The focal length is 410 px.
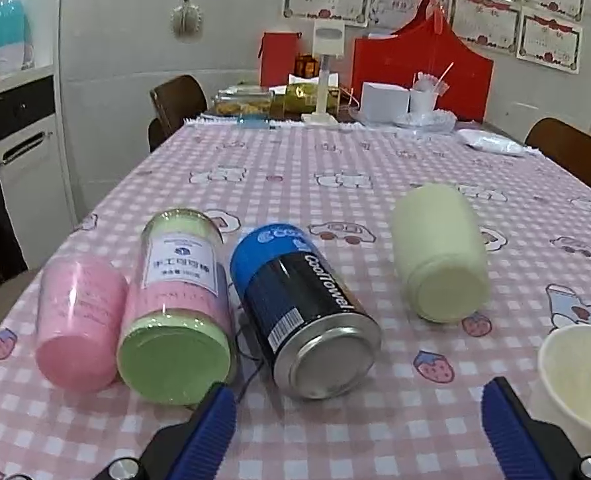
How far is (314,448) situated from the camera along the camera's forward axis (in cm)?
20.1

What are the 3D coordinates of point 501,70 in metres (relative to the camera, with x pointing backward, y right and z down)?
(-1.243, 0.712, -0.632)

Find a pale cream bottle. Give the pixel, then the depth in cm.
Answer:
(439, 254), 26.7 cm

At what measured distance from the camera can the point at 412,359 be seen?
10.35 inches

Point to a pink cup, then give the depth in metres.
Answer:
[78,328], 0.204 metres

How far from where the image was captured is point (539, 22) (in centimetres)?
113.8

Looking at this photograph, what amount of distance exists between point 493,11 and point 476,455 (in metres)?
1.45

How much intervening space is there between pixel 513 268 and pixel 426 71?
35.04 inches

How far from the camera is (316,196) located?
50.8 cm

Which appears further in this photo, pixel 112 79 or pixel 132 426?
pixel 112 79

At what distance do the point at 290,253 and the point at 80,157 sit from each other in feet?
4.86

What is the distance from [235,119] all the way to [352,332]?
72.2cm

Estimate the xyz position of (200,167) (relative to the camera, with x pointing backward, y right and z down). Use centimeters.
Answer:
(-59.4, -14.4, -10.8)

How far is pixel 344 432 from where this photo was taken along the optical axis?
0.21 m

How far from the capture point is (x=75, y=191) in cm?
148.5

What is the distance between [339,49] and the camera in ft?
2.58

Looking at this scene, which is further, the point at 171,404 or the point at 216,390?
the point at 171,404

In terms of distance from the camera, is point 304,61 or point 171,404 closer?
point 171,404

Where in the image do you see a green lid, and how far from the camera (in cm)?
(175, 363), 20.6 cm

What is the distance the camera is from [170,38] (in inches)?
48.41
